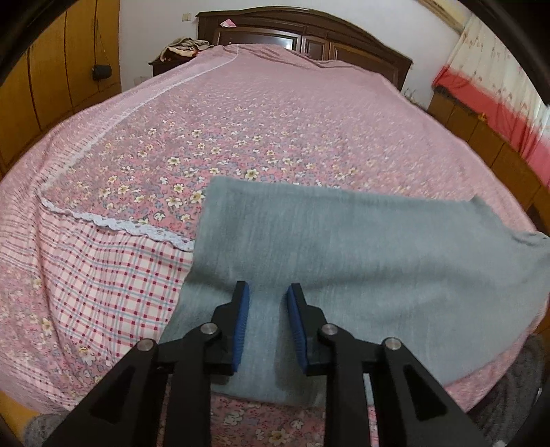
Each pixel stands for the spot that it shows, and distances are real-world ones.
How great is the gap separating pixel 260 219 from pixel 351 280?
0.07 meters

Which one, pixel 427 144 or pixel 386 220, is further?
pixel 427 144

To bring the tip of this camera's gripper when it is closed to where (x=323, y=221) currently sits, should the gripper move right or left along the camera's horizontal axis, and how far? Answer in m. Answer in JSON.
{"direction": "right", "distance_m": 0.042}

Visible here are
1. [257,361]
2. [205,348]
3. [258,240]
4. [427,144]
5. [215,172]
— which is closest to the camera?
[205,348]

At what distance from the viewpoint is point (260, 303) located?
11.9 centimetres

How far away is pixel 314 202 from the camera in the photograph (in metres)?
0.17

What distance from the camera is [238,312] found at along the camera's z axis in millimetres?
88

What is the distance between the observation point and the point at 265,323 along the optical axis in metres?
0.11

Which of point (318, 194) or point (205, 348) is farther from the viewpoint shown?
point (318, 194)

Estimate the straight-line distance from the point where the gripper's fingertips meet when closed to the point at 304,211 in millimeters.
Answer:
66

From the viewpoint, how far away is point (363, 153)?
27.3cm

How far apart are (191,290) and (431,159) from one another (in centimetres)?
50.4

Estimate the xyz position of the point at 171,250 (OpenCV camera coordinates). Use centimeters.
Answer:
(-6.6, 1.0, 13.7)

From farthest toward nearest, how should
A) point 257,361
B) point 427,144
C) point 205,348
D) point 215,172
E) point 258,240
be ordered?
point 427,144
point 215,172
point 258,240
point 257,361
point 205,348

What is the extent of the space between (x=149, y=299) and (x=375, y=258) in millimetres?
155

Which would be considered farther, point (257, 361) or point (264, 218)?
point (264, 218)

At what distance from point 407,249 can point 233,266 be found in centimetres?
13.7

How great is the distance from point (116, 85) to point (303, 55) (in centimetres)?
210.6

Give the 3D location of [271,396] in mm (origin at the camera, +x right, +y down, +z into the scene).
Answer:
(2, 86, 89)

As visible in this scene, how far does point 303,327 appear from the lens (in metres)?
0.08

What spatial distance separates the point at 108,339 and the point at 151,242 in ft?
0.25

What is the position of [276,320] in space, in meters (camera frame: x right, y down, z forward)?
(0.006, 0.049, 0.114)

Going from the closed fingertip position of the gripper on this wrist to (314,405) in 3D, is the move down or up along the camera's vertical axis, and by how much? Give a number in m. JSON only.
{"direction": "down", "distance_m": 0.061}

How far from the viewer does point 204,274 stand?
12.3 centimetres

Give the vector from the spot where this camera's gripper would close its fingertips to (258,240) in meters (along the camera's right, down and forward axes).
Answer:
(-0.005, -0.031, 0.009)

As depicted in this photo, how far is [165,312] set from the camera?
0.11 metres

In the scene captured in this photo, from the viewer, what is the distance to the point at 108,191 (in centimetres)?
16.6
